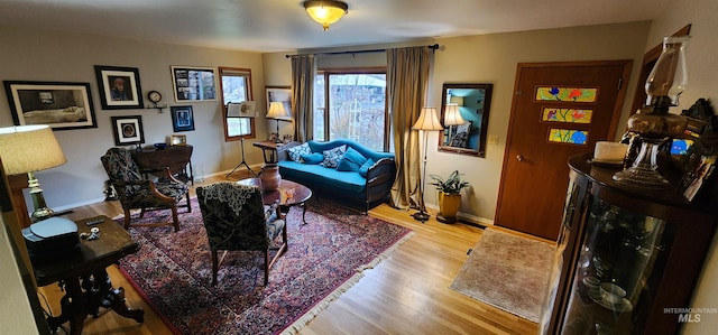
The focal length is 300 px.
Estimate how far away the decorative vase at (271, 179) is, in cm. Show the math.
Edges: (270, 163), (270, 191)
Physical size ≈ 32.7 cm
Apparent size = 191 - 163 = 28 px
Depth = focal length · physical size / apparent size = 300 · 32.7 / 28 = 350.4 cm
